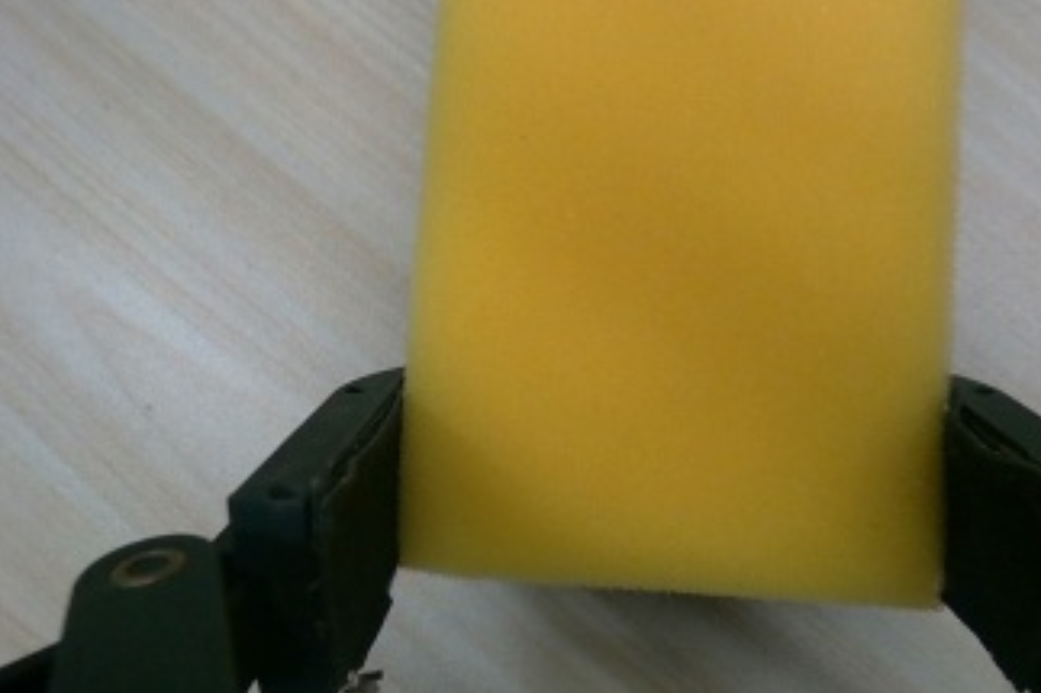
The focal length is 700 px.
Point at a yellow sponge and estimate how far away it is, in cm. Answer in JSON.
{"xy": [678, 359], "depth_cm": 8.5}
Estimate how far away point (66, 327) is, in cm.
12.8
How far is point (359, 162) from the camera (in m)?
0.129
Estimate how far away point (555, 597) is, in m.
0.124
